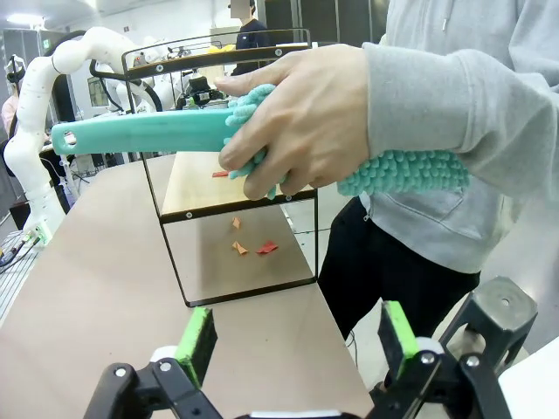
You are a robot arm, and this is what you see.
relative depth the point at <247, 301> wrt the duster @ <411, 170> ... 25.8 cm.
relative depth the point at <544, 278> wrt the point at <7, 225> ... -134.5 cm.
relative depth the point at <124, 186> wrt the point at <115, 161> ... -151.4 cm.
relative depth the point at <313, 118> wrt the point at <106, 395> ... 10.7 cm.
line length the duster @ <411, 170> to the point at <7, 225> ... 417.2 cm.
